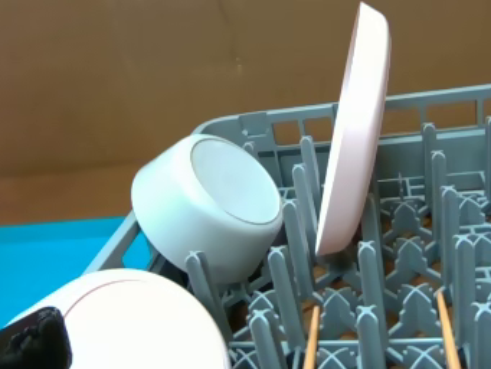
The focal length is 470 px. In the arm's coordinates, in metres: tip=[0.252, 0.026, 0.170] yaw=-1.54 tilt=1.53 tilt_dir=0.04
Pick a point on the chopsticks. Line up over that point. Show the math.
Chopsticks: pixel (308, 366)
Spot straight below the gripper: below the picture
Offset right in the picture: about -0.017 m
Offset up in the picture: about 0.130 m
Picture right, in the arm's axes = (cos(yaw), sin(yaw)) = (cos(-1.54), sin(-1.54)) = (0.031, -1.000)
Picture up, in the arm's axes = (-sin(yaw), cos(yaw)) = (1.000, 0.031)
Move = offset right * picture right + offset up * picture up = -0.017 * (0.031, -1.000) + 0.130 * (1.000, 0.031) = (0.129, 0.021) m
Target = tip + move = (0.252, 0.026) + (0.129, 0.021) = (0.381, 0.047) m
Length of the move = sqrt(0.129^2 + 0.021^2) = 0.131 m
Already lined up (within 0.02 m)? 0.131 >= 0.02, so no
